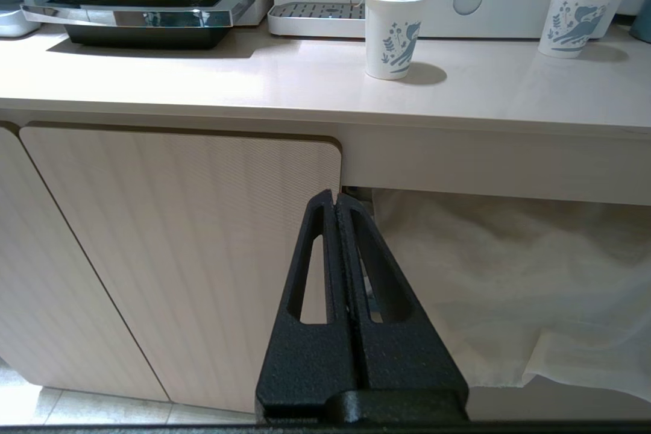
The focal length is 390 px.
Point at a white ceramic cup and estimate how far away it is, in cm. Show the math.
Location: (395, 18)
Opposite edges: (365, 39), (417, 39)
Size in the image = 417 - 365 = 52 px
Physical size: about 5.9 cm
Distance = focal length * physical size / size in the image = 390 * 5.9 / 52 = 44.2 cm
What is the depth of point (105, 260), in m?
0.649
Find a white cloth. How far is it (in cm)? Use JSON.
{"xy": [548, 278], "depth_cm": 69.8}
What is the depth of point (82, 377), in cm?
100.6
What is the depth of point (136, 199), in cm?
54.5
